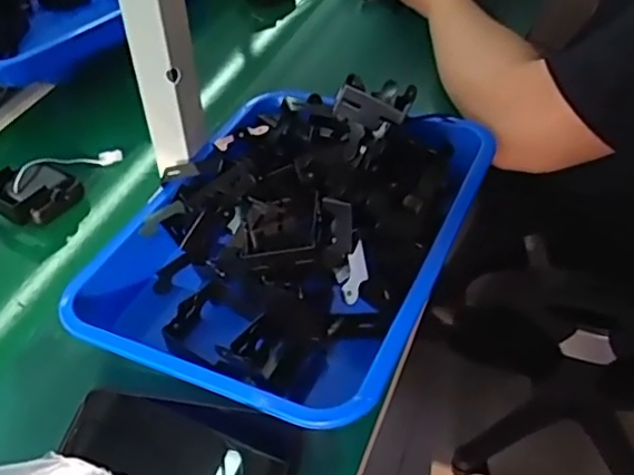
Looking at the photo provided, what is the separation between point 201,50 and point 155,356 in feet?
2.28

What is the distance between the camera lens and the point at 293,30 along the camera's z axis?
1.02m

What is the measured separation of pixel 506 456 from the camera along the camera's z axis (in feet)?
4.00

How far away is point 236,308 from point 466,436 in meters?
0.85

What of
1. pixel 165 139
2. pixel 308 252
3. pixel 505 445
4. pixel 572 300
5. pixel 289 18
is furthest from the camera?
pixel 505 445

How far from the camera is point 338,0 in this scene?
100.3 cm

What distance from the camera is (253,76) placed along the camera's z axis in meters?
1.06

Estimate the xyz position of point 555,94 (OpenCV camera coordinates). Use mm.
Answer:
(224, -135, 650)

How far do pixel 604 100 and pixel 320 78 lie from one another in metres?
0.40

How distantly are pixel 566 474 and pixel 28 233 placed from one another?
100.7 cm

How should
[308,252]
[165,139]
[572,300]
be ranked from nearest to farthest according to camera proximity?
[308,252] → [165,139] → [572,300]

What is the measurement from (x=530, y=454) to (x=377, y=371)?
0.89m

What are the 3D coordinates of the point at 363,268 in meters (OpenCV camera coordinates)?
(0.034, 0.022, 0.498)

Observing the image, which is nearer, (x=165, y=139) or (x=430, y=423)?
(x=165, y=139)

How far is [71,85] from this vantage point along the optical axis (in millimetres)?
880

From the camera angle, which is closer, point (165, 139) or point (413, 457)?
point (165, 139)

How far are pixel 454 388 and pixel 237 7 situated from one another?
2.572 ft

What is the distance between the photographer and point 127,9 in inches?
22.25

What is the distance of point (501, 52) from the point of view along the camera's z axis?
0.68 meters

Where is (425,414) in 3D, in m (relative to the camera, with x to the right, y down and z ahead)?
(0.202, 0.331, 1.276)

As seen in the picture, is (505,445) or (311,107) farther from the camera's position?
(505,445)

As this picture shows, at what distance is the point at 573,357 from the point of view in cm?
85.0

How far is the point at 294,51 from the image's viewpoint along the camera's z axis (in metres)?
1.04
